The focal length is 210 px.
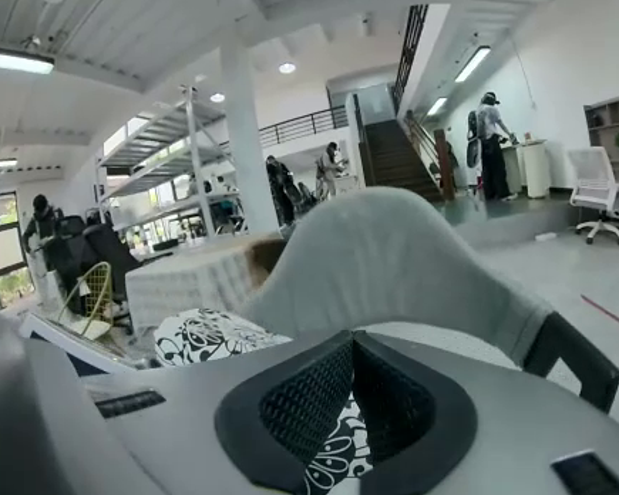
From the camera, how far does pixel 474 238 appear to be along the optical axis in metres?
1.590

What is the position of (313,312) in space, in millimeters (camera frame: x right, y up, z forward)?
(6, -122, 404)

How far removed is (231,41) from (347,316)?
2.624m

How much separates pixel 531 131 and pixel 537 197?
1095mm

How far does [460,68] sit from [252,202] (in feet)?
14.471

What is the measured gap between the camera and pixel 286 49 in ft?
16.741

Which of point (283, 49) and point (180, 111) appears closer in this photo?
point (180, 111)

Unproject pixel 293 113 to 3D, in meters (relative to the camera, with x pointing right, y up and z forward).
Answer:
(-0.680, 4.502, 6.532)

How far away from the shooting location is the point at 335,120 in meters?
6.304

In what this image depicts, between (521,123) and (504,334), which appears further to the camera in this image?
(521,123)

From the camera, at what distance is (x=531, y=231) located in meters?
1.380

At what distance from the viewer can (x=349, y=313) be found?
398mm

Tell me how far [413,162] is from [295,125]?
4.424m

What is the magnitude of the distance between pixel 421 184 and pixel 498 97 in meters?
2.164

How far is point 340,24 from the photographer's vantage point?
430.6 centimetres

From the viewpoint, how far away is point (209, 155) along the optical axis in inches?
75.05

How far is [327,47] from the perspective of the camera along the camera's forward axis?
5271mm

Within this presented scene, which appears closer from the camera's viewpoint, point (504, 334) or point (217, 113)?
point (504, 334)

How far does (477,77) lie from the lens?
2.524 meters

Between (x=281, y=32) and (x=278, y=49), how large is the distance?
5118 mm

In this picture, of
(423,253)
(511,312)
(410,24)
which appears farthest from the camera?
(410,24)

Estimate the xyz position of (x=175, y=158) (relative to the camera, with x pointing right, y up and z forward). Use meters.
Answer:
(-1.185, 0.727, 1.685)

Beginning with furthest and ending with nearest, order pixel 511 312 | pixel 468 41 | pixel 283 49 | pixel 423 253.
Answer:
pixel 283 49 → pixel 468 41 → pixel 423 253 → pixel 511 312
